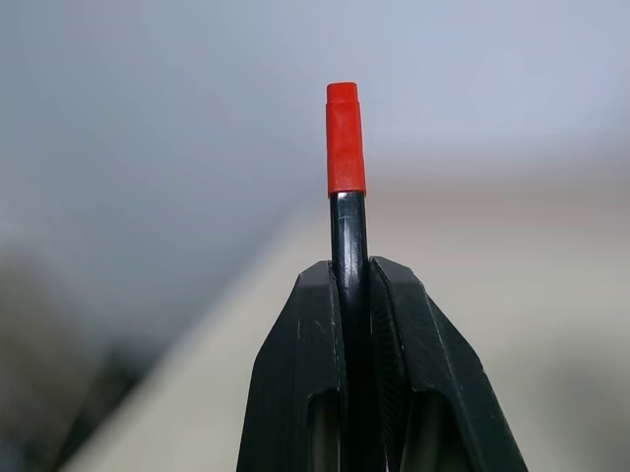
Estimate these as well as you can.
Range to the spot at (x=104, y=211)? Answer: approx. 861 mm
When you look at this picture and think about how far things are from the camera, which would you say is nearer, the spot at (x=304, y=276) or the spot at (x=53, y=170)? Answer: the spot at (x=304, y=276)
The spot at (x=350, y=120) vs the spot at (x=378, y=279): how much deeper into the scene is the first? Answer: approx. 24 mm
